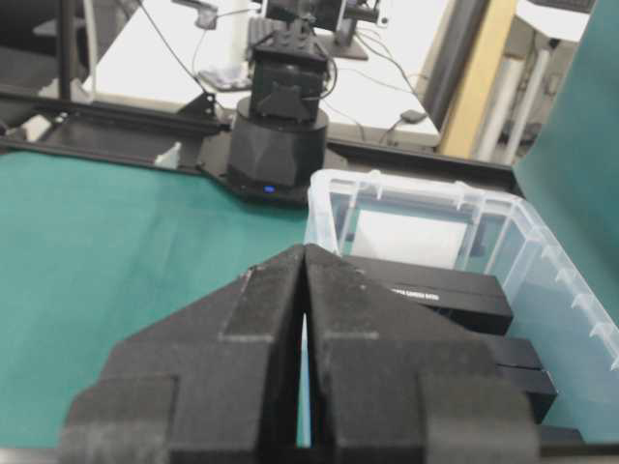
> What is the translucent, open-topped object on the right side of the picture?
It is a plastic storage bin.
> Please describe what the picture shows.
The picture shows a robot gripper's view of a green work surface, with a translucent plastic bin holding black boxes on the right and a black robotic device mounted on a frame in the background.
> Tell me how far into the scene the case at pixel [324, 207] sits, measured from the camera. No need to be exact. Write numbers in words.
Forty-six centimetres
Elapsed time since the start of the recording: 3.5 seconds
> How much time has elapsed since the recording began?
The elapsed time is 3.5 seconds.
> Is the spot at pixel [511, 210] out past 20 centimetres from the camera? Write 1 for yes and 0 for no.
1
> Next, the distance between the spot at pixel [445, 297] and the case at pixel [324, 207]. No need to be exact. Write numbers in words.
Eleven centimetres
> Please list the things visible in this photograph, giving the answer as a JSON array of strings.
["translucent plastic bin", "black boxes", "black robot base", "green surface", "black metal frame", "white tabletop", "cables", "gripper fingers"]
